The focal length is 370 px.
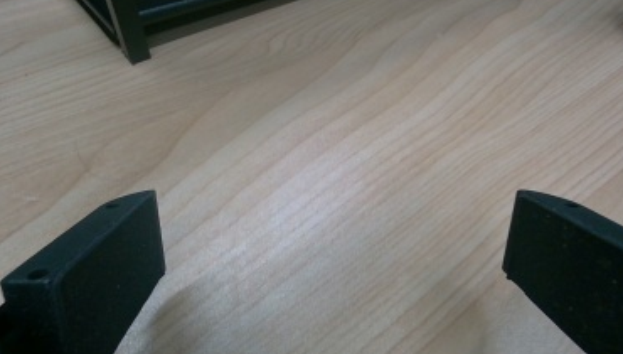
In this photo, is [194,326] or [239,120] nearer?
[194,326]

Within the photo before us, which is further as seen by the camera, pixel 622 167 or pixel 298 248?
pixel 622 167

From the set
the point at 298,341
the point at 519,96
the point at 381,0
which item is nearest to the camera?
the point at 298,341

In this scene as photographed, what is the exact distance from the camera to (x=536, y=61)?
0.148m

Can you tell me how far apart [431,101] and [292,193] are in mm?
63

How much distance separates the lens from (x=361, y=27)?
0.514ft

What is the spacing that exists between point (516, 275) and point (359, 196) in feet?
0.139

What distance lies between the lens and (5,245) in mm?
83

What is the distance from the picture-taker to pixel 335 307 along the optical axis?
79 mm

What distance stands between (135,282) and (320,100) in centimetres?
8.6

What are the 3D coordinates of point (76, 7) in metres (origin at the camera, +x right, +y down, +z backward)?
(-0.104, -0.075, -0.157)

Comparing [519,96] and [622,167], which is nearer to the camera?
[622,167]

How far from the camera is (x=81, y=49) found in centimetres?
13.7

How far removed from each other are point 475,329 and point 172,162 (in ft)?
0.284

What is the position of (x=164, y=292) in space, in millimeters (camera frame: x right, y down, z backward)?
(-32, 25, -79)

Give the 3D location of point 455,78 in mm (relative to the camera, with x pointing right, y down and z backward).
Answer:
(54, -37, -137)

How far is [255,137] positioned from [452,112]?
0.220 feet

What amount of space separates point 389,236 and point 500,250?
0.027 m

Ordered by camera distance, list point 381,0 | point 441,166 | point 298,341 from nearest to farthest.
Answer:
point 298,341 < point 441,166 < point 381,0

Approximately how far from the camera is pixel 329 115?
0.394 ft

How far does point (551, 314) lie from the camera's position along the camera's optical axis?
0.060m

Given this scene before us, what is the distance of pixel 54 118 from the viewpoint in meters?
0.112

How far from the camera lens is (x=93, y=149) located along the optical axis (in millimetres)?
104
